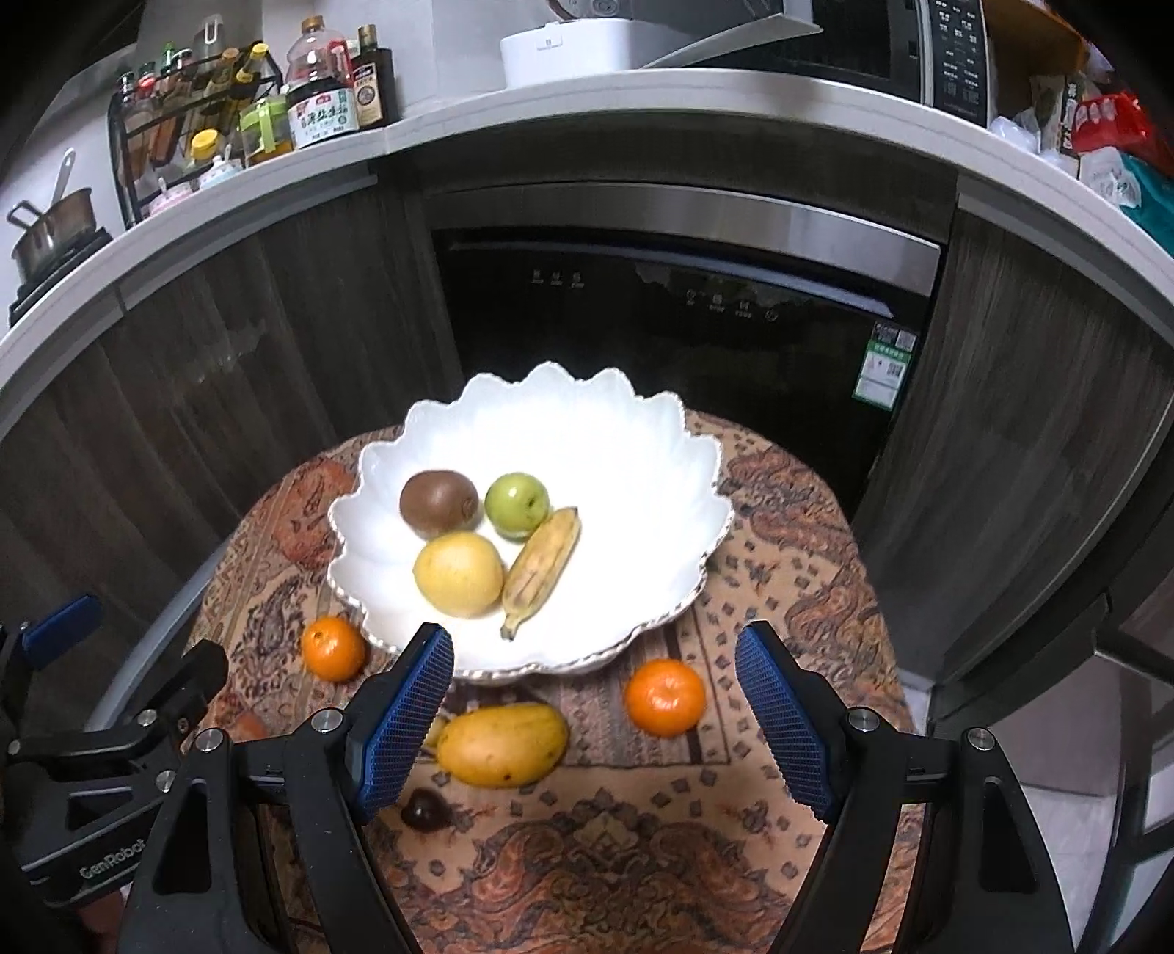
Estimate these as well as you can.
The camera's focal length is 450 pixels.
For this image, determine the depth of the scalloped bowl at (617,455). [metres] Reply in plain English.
The distance between the lens and the scalloped bowl at (617,455) is 0.380 metres.
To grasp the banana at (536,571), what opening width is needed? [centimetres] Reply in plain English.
The span of the banana at (536,571) from edge to edge is 3.1 centimetres.
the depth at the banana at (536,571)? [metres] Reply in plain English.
The estimated depth of the banana at (536,571) from the camera is 0.298 metres.
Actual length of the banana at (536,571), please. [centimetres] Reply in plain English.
The estimate for the length of the banana at (536,571) is 10.4 centimetres.
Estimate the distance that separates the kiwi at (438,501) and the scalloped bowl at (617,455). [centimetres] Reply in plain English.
Measured in 3D, the distance from the kiwi at (438,501) to the scalloped bowl at (617,455) is 15.2 centimetres.
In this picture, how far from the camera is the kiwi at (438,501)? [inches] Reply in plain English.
The camera sees the kiwi at (438,501) at a depth of 12.7 inches.
